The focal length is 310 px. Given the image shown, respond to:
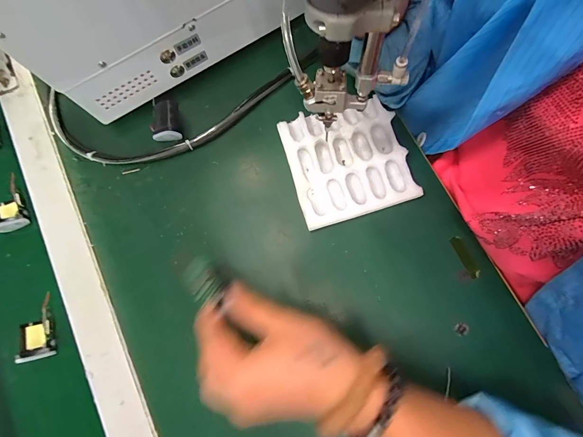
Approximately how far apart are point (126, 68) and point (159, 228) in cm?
17.7

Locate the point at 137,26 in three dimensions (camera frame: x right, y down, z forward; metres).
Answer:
(-0.149, -0.186, 0.300)

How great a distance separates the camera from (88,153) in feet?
1.25

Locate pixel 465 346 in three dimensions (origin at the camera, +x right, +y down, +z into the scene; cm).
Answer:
(18.3, 13.5, 32.6)

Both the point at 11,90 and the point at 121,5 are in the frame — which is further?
the point at 11,90

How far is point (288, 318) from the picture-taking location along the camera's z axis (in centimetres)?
24.4

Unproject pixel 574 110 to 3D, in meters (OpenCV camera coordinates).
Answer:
(0.203, -0.078, 0.223)

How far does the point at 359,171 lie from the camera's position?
348 millimetres

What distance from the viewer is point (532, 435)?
21.9cm

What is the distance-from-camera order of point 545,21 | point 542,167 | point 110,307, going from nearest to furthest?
point 545,21 < point 542,167 < point 110,307

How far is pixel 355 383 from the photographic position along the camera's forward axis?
0.701 feet

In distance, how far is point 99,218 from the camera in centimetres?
37.8

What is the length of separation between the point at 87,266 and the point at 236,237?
0.17m

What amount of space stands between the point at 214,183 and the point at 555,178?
0.33 meters

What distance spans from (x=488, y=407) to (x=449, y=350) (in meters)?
0.09

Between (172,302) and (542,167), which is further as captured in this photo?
(172,302)

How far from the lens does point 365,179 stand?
0.35 metres

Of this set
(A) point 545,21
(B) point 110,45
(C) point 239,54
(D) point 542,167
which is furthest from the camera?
(C) point 239,54

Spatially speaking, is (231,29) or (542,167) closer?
(542,167)

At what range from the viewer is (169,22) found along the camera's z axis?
1.028 feet

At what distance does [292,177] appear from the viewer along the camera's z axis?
36.6 cm

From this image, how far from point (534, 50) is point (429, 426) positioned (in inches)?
11.43
